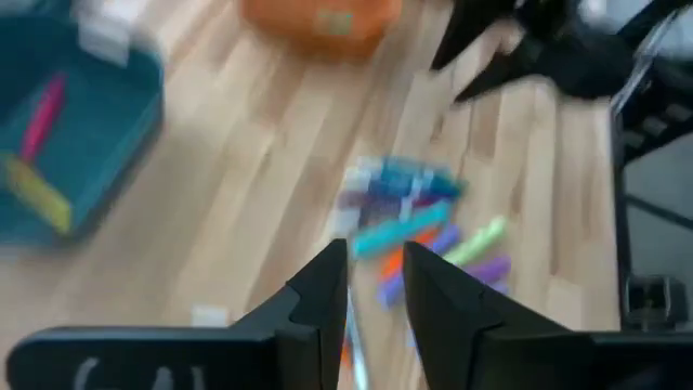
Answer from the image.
If I wanted my jaws lined up with the yellow marker at 37,194, how far would I slide sideways in mm?
Left: 284 mm
How far forward of the tool tip is the yellow marker at 37,194, along the tool axis in mm?
189 mm
